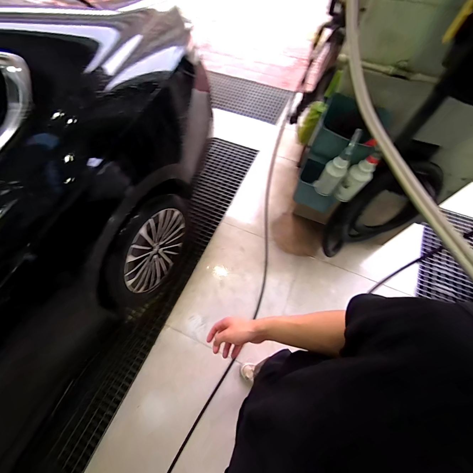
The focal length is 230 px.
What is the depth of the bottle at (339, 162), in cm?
92.3
